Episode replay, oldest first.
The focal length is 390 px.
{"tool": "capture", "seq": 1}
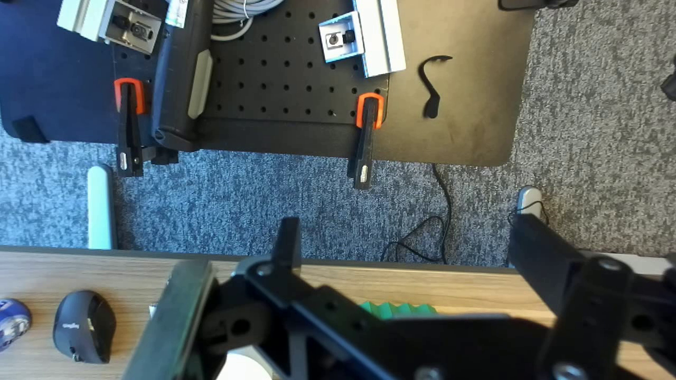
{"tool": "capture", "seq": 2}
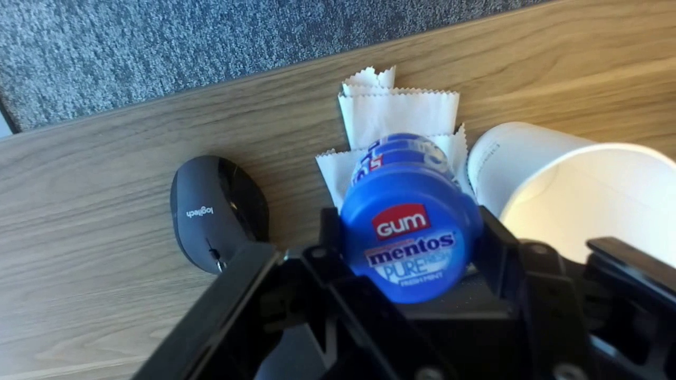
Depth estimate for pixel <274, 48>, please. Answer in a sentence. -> Along the camera's viewing axis, pixel <274, 48> is 37.7 inches out.
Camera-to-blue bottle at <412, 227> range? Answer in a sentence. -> In this image, the depth of the blue bottle at <412, 227> is roughly 5.5 inches.
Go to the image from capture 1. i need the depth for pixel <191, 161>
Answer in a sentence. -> Pixel <191, 161> sits 47.4 inches from the camera.
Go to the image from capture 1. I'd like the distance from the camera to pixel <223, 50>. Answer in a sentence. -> The distance from the camera to pixel <223, 50> is 16.6 inches.
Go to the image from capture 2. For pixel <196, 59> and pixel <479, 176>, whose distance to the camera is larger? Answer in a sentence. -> Of pixel <196, 59> and pixel <479, 176>, the one with the larger depth is pixel <196, 59>.
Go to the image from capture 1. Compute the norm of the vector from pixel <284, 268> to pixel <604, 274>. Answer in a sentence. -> Taking depth into account, pixel <284, 268> and pixel <604, 274> are 3.7 inches apart.
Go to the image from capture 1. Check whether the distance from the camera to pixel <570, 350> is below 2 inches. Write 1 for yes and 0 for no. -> 0
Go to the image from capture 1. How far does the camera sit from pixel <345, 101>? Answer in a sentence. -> From the lens, pixel <345, 101> is about 17.1 inches away.
